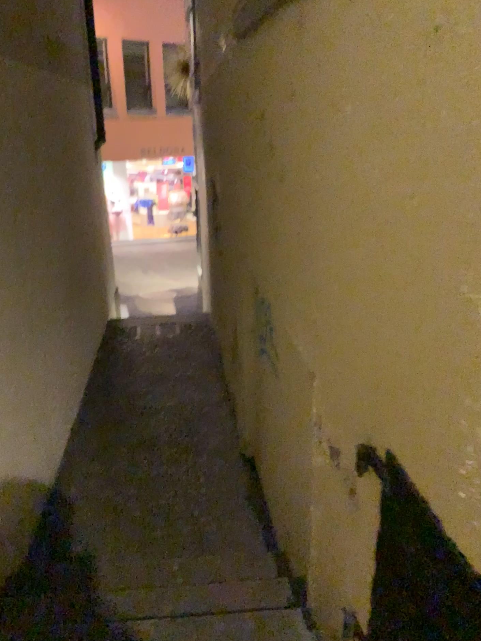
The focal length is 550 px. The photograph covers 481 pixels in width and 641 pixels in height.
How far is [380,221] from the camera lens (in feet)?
3.66

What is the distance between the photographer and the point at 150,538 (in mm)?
3026

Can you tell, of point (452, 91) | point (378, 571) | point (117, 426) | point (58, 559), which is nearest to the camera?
point (452, 91)

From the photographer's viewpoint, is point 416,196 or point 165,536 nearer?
point 416,196

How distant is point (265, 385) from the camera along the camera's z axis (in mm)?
2979

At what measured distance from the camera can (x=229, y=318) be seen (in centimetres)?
488

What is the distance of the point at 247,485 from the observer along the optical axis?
356 centimetres

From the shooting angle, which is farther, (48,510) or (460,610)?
(48,510)

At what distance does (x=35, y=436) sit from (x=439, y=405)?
9.38 ft

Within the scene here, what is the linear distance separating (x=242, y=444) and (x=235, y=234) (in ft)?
4.84

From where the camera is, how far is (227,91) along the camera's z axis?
3.22m

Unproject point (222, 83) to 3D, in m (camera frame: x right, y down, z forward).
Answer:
(-0.12, -1.50, 3.45)

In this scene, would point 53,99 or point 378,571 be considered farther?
point 53,99

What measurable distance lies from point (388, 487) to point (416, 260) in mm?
526

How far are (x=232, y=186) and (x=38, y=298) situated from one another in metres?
1.49

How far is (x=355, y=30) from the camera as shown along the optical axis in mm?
1142

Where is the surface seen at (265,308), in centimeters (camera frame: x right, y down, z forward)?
(13, -6, 271)

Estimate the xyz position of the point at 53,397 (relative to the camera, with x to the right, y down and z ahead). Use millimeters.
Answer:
(-1314, 546, 3850)

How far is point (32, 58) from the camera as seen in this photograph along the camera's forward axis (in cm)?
387

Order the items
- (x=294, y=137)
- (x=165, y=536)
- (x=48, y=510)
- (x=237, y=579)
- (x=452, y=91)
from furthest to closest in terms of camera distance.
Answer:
1. (x=48, y=510)
2. (x=165, y=536)
3. (x=237, y=579)
4. (x=294, y=137)
5. (x=452, y=91)

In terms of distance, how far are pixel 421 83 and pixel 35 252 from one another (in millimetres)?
3140

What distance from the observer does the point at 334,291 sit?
4.83ft

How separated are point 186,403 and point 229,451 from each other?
2.94 ft
